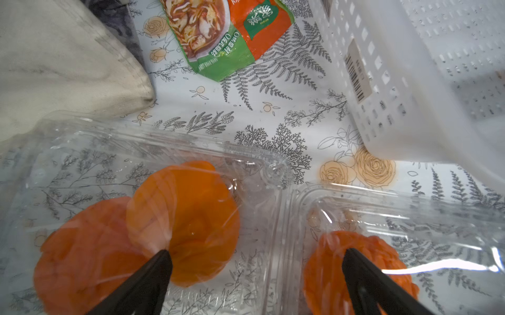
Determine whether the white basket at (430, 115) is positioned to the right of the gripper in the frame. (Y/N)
Y
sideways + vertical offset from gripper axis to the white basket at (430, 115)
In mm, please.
right 69 mm, then up 70 mm
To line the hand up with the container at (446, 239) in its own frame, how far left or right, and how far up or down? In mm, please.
right 166 mm, then down 42 mm
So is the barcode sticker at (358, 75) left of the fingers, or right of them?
right
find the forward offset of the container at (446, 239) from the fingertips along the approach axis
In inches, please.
1.8 in
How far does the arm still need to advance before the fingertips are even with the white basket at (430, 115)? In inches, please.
0.3 in
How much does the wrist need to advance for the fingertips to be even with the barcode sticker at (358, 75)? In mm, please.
84 mm
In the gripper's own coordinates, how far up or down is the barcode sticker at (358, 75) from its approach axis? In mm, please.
up 78 mm
